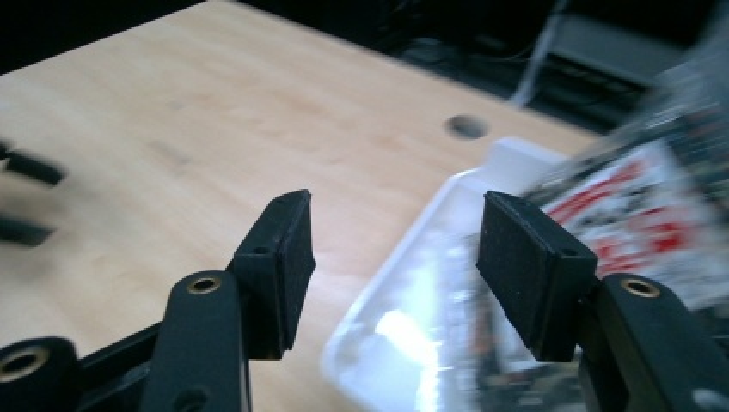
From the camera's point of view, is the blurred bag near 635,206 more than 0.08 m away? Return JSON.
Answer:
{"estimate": true}
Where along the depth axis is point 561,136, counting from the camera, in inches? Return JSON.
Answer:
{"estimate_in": 18}
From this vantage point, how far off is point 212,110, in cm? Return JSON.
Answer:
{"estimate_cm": 46}
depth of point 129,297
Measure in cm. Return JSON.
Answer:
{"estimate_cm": 30}
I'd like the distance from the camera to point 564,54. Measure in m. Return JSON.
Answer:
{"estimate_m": 1.41}
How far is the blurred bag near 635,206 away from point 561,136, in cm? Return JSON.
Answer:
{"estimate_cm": 31}
